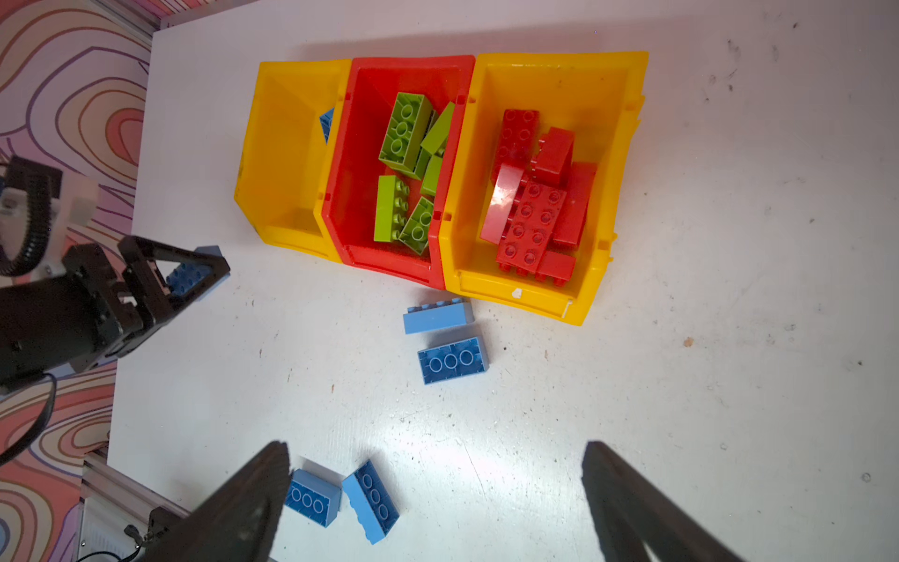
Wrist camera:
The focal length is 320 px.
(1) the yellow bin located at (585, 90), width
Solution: 118 mm.
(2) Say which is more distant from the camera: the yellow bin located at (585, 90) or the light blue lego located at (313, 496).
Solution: The light blue lego.
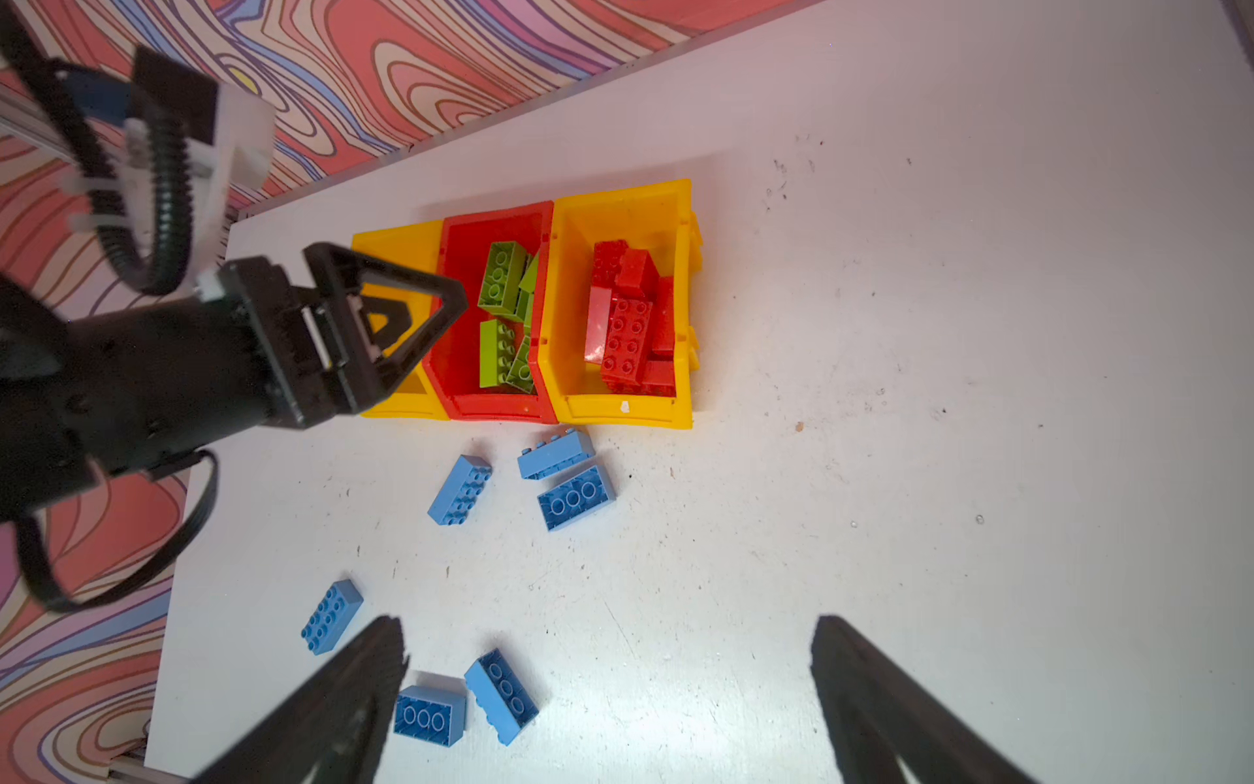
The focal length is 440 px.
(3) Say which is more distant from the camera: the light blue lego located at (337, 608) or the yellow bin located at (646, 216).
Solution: The light blue lego.
